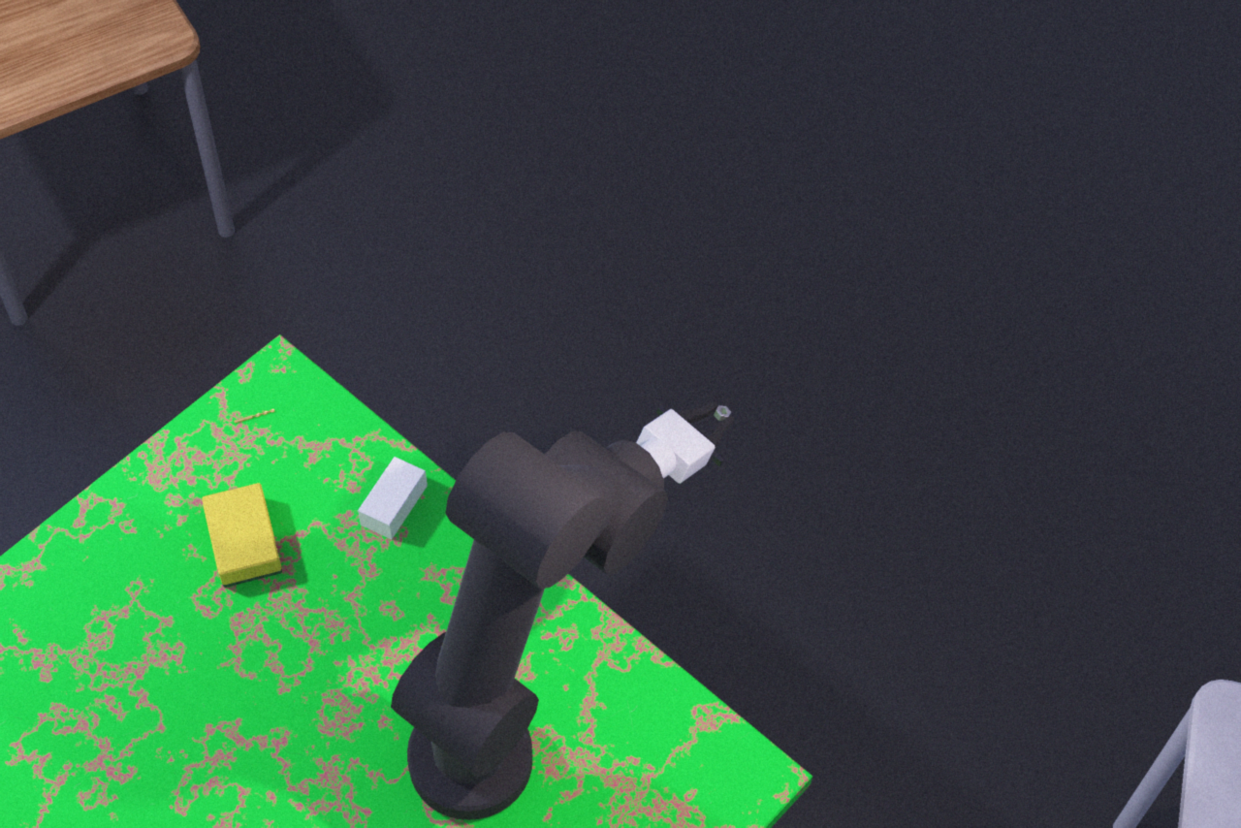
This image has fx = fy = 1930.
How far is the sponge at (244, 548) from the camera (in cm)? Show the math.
Physical size ≈ 11.6 cm
Edges: (230, 491), (252, 580)
Apparent size = √((252 - 230)² + (580 - 491)²) = 92 px
Depth = focal length · physical size / apparent size = 1930 · 11.6 / 92 = 243.3 cm
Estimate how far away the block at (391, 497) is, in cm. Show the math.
Physical size ≈ 9.2 cm
Edges: (371, 529), (413, 466)
Apparent size = √((413 - 371)² + (529 - 466)²) = 76 px
Depth = focal length · physical size / apparent size = 1930 · 9.2 / 76 = 233.6 cm
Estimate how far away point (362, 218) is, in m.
3.383
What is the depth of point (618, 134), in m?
3.505
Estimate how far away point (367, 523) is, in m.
2.325
